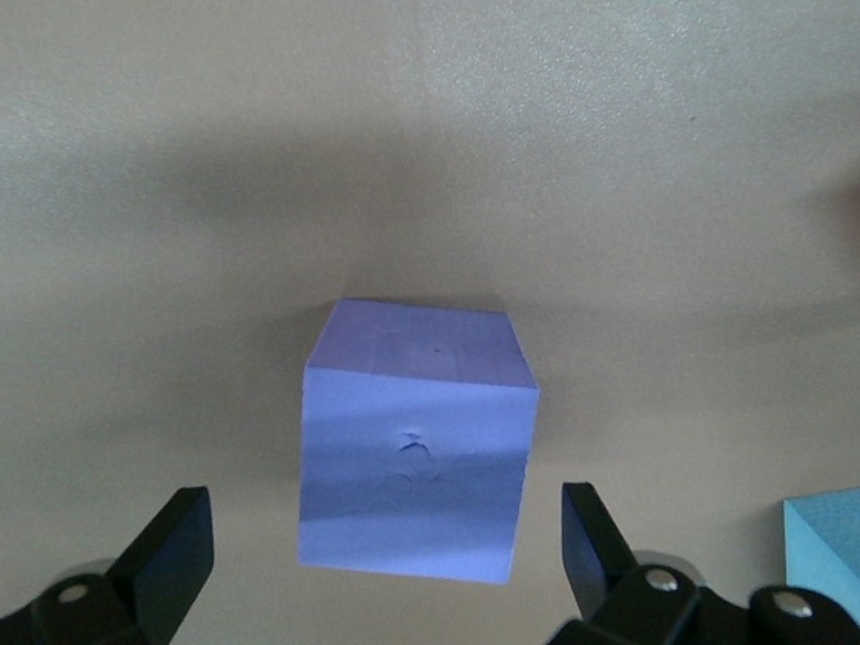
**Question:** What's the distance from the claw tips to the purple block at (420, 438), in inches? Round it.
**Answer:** 1

